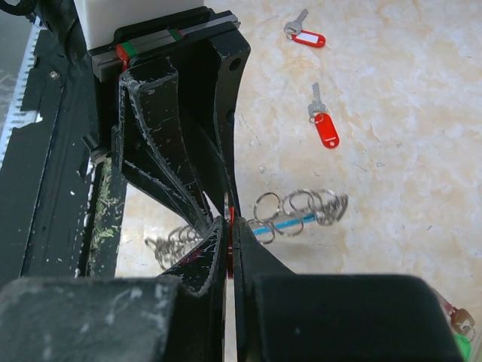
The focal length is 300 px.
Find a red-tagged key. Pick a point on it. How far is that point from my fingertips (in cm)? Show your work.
Where the fingertips would meet: pixel (233, 223), depth ~ 14.9 cm
Red-tagged key: pixel (312, 39), depth ~ 41.1 cm
Ahead = object depth - fingertip depth = 41.1 - 14.9 = 26.2 cm
Right of the fingertips ~ 10.4 cm
Down from the fingertips ~ -22.2 cm
Distance = sqrt(ahead**2 + right**2 + down**2) = sqrt(26.2**2 + 10.4**2 + (-22.2)**2) = 35.9 cm
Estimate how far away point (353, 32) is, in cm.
41.9
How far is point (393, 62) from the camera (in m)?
0.40
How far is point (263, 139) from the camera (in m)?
0.37
